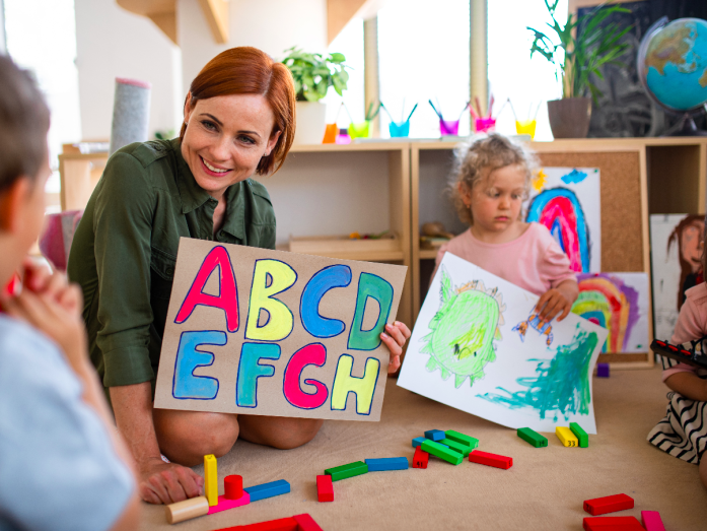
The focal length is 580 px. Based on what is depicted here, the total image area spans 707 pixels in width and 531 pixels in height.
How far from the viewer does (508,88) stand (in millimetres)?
2639

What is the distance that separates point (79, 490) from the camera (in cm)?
40

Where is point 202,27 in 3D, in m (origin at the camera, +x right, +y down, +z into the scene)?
(-0.57, -0.89, 2.16)

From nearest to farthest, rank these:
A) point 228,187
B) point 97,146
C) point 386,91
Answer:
1. point 228,187
2. point 97,146
3. point 386,91

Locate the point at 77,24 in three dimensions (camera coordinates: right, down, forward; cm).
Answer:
(-224, -195, 465)

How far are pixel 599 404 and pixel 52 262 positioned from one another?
1.58 metres

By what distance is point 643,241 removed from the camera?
192cm

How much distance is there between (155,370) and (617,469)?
3.00 ft

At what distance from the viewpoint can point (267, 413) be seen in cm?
111

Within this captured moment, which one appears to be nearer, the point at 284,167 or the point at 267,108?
the point at 267,108

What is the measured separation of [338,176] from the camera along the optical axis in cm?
223

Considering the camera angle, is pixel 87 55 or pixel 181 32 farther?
pixel 87 55

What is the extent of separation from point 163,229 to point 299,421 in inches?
18.8

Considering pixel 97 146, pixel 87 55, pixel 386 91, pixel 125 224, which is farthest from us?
pixel 87 55

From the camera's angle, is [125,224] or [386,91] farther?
[386,91]

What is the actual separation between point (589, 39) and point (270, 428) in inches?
73.5

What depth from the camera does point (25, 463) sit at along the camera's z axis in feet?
1.24

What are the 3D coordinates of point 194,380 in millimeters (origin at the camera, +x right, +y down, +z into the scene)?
(-292, 210, 1053)

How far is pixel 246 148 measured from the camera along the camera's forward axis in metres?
1.08

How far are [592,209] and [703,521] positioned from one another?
1154 millimetres

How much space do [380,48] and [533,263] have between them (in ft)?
5.33

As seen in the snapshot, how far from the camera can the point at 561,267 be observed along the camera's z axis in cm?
161

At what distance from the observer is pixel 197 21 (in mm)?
2154
